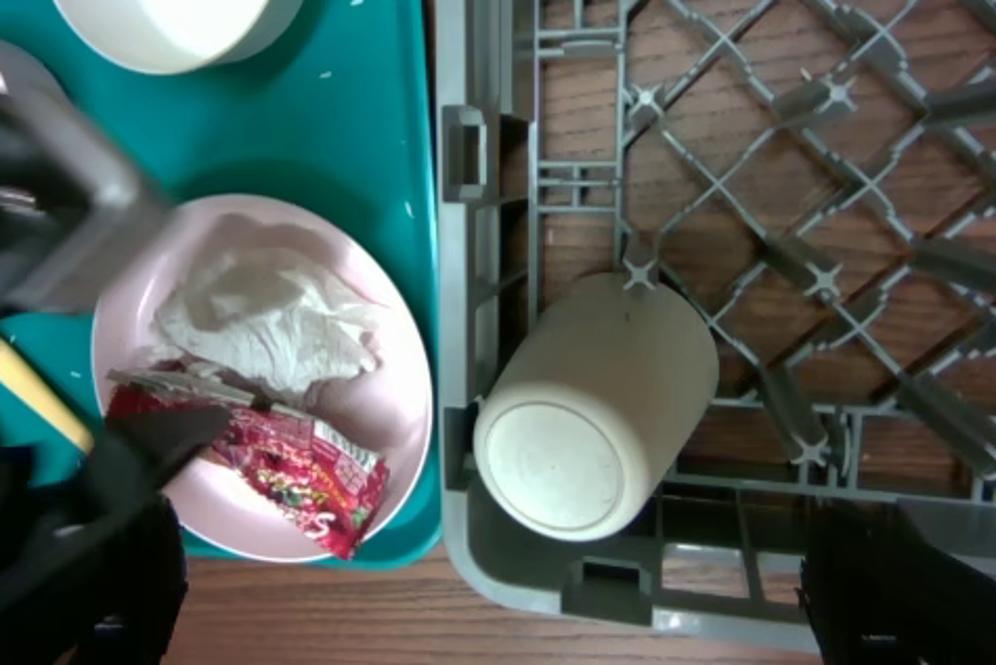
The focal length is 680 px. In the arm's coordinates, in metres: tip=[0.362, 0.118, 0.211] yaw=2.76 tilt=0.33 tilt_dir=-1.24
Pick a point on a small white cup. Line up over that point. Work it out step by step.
Small white cup: pixel (592, 405)
Going straight down, the gripper lands at: (588, 308)
Error right in the image ≈ 0.006 m
Error up in the image ≈ -0.018 m
Image right, in the arm's axes = (cos(yaw), sin(yaw)) = (cos(2.76), sin(2.76)) = (-0.928, 0.372)
Image up, in the arm's axes = (-sin(yaw), cos(yaw)) = (-0.372, -0.928)
Move = error right × image right + error up × image up = 0.006 × (-0.928, 0.372) + (-0.018) × (-0.372, -0.928) = (0.001, 0.019) m
Goal = tip + move = (0.362, 0.118) + (0.001, 0.019) = (0.363, 0.137) m
Length of the move = √(0.001² + 0.019²) = 0.019 m
Lined up to begin with (within 0.02 m)? 0.019 < 0.02, so yes
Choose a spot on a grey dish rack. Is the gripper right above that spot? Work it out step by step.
Grey dish rack: pixel (875, 120)
Going straight down, the gripper lands at: (588, 308)
Error right in the image ≈ 0.104 m
Error up in the image ≈ 0.069 m
Image right, in the arm's axes = (cos(yaw), sin(yaw)) = (cos(2.76), sin(2.76)) = (-0.928, 0.372)
Image up, in the arm's axes = (-sin(yaw), cos(yaw)) = (-0.372, -0.928)
Move = error right × image right + error up × image up = 0.104 × (-0.928, 0.372) + 0.069 × (-0.372, -0.928) = (-0.122, -0.025) m
Goal = tip + move = (0.362, 0.118) + (-0.122, -0.025) = (0.240, 0.093) m
Length of the move = √((-0.122)² + (-0.025)²) = 0.125 m
Lined up (within 0.02 m)? 0.125 ≥ 0.02, so no
